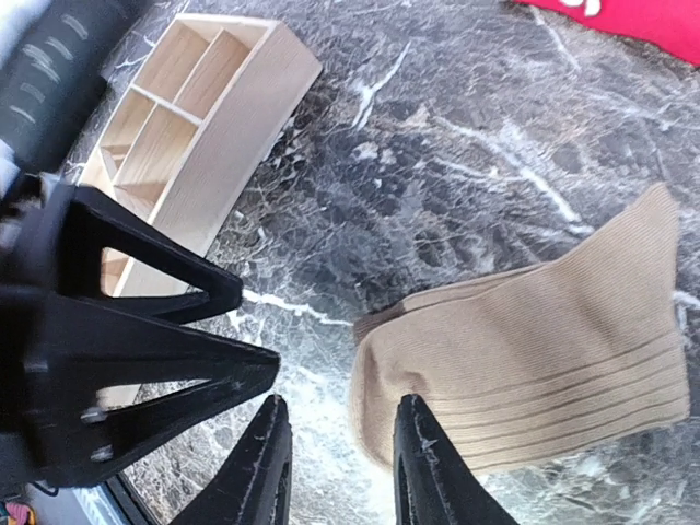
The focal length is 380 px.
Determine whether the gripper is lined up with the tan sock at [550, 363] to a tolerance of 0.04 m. No.
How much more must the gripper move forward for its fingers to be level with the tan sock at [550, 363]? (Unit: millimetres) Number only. 41
